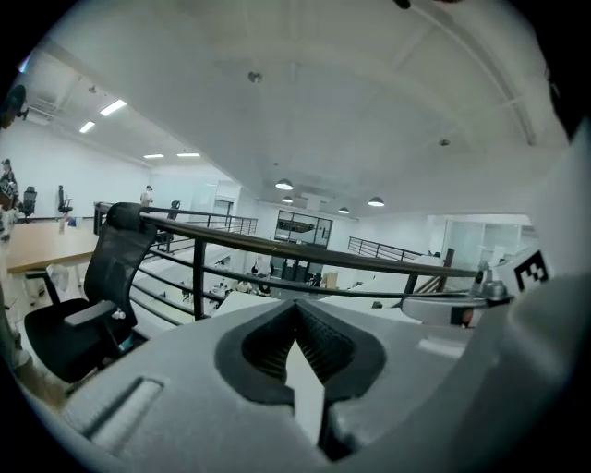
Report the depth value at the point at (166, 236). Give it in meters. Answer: Around 1.94 meters.
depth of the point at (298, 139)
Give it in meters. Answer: It's 3.30 meters away.
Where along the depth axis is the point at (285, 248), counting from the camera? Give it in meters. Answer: 0.72 meters or so.
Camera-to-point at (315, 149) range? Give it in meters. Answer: About 3.61 meters from the camera.
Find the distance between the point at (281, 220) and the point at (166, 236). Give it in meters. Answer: Looks like 6.13 meters.
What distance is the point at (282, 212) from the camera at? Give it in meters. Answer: About 7.82 meters from the camera.
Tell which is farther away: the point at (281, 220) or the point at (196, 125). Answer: It would be the point at (281, 220).
